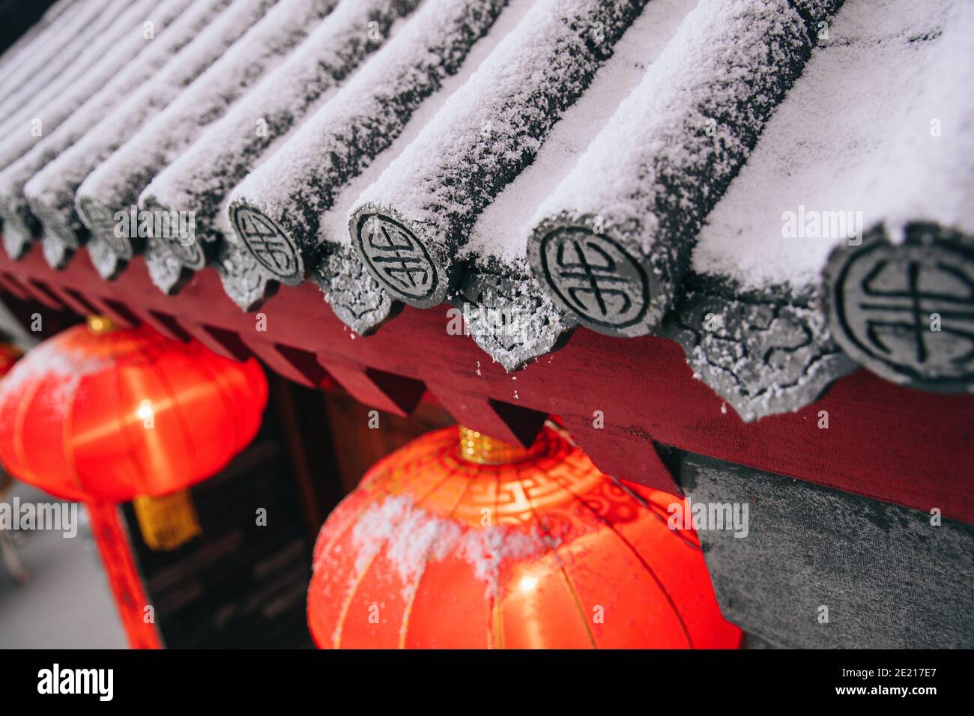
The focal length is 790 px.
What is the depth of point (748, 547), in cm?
65.9
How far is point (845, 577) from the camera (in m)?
0.621
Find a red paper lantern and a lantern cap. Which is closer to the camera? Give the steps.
Red paper lantern: at (506, 556), depth: about 78.7 cm
Lantern cap: at (488, 448), depth: about 89.4 cm
Comparison: 78.7 < 89.4
Answer: red paper lantern
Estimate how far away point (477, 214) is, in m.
0.552
